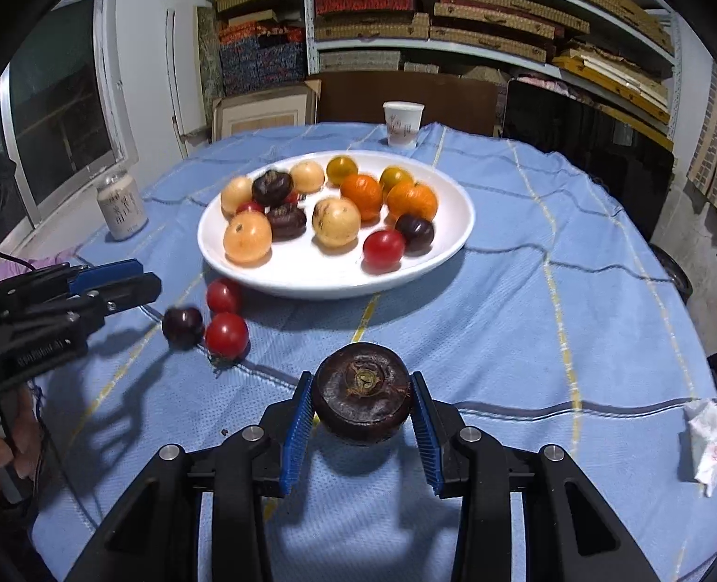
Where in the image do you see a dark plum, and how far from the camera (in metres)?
[182,325], 0.170 metres

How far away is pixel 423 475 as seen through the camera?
0.119 metres

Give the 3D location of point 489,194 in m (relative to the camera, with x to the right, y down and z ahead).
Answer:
(0.174, -0.132, 0.344)

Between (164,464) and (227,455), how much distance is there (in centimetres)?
2.0

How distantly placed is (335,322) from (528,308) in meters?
0.149

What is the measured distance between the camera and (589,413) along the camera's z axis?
0.403ft

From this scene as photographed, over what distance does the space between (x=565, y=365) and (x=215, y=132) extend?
5.847 feet

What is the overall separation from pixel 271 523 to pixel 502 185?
45.9 cm

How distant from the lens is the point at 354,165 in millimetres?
315

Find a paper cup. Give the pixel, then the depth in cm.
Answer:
(403,123), 44.2 cm

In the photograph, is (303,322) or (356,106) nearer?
(303,322)

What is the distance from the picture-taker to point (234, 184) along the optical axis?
25.7cm

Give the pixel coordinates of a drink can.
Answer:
[122,212]

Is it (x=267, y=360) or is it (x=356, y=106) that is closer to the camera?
(x=267, y=360)

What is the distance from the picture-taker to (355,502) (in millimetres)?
111

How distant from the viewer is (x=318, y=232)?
0.229 m

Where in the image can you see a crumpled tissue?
(709,439)

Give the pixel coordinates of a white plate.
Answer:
(417, 265)

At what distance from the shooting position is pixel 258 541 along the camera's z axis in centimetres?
3.9

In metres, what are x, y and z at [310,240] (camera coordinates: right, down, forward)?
(-0.042, -0.045, 0.250)

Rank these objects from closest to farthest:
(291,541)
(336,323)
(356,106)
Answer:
(291,541)
(336,323)
(356,106)

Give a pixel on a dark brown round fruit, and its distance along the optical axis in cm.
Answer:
(361, 393), 10.3 cm

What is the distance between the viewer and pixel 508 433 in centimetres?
12.9
